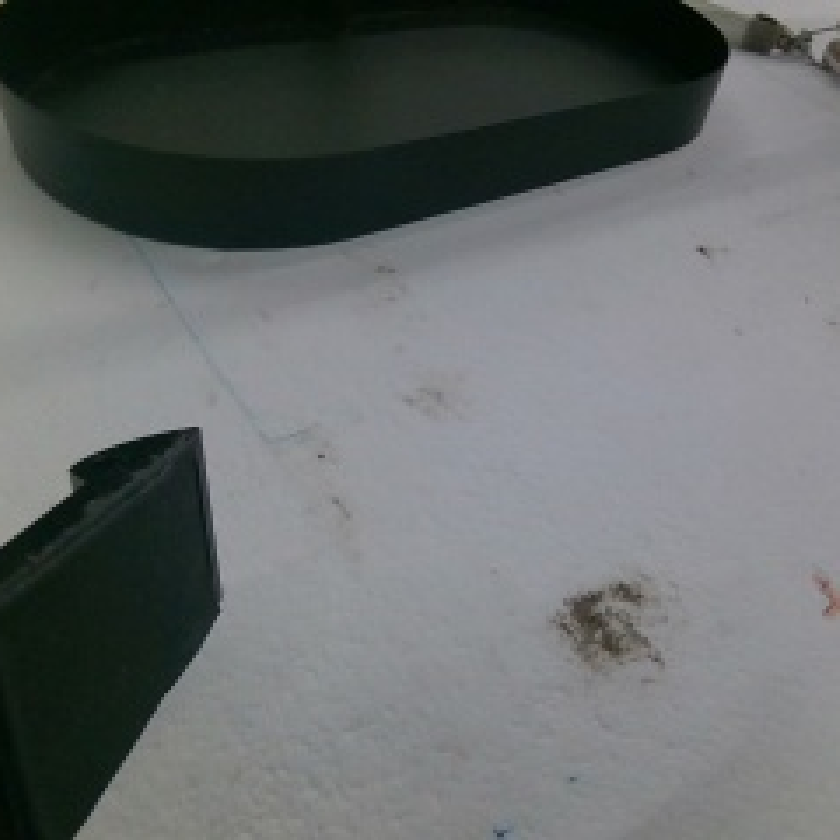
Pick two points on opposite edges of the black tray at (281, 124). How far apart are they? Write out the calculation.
Actual size ≈ 25.0 cm
Edges: (8, 124), (698, 124)
Size in the image = 698 - 8 = 690 px
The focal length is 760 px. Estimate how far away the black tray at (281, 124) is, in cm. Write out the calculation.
Depth = focal length × actual size / size in the image = 760 × 25.0 / 690 = 27.5 cm
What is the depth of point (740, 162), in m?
0.33
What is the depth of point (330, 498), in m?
0.17
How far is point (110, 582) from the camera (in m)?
0.07
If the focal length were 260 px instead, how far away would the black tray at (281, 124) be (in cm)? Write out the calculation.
Depth = focal length × actual size / size in the image = 260 × 25.0 / 690 = 9.4 cm
